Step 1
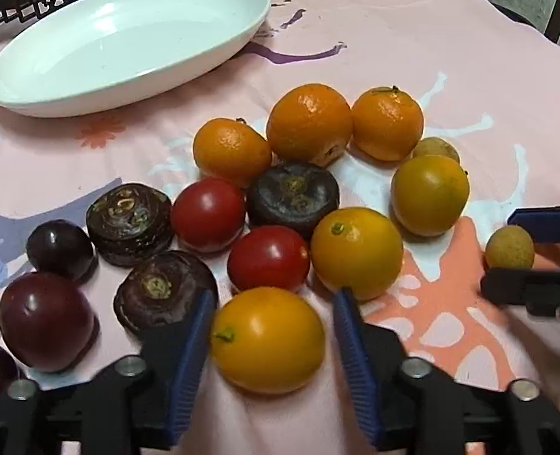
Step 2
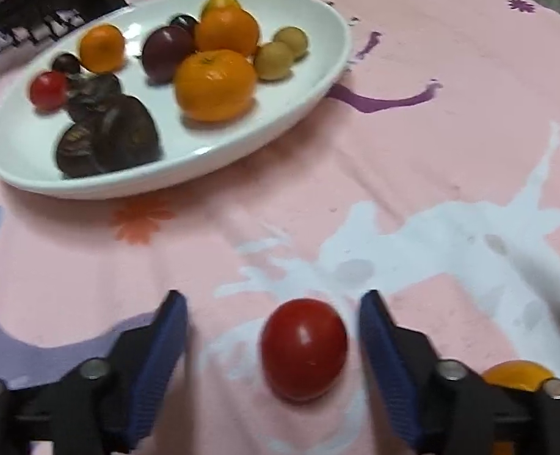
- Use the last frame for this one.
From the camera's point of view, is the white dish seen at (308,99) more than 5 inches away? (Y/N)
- Y
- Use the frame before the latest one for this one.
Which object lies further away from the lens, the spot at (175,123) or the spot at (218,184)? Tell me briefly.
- the spot at (175,123)
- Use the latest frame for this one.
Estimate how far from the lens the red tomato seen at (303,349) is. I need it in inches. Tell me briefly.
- Close to 4.2 inches.
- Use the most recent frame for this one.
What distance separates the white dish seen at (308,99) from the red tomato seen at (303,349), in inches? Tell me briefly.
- 4.3 inches
